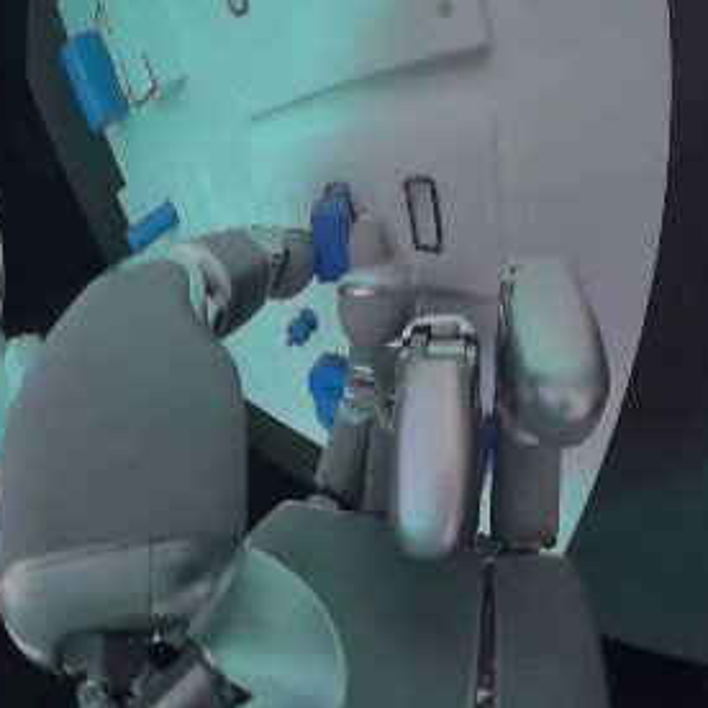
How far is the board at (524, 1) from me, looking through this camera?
I'd estimate 67 mm.

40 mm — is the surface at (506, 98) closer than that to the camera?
No

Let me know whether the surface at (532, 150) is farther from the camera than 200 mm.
No

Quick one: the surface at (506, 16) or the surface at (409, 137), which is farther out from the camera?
Looks like the surface at (409, 137).

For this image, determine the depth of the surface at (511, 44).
Its depth is about 76 mm.

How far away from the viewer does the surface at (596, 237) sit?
Approximately 92 mm.

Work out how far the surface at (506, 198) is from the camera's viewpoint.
About 103 mm from the camera.

